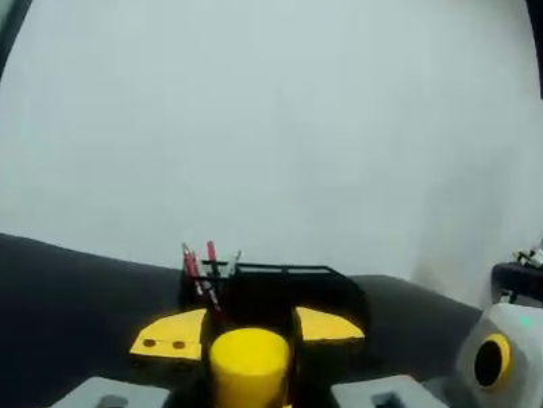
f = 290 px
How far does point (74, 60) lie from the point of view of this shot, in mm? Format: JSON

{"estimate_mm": 545}

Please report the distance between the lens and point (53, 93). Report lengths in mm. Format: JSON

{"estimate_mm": 538}

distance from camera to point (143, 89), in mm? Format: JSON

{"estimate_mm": 606}

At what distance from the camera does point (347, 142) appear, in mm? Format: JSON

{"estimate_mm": 751}

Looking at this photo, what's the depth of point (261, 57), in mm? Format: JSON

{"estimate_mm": 674}

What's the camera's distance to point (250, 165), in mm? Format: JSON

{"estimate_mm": 688}

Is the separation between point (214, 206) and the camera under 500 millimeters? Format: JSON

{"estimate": false}

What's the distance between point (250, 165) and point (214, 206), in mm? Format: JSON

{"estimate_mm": 131}

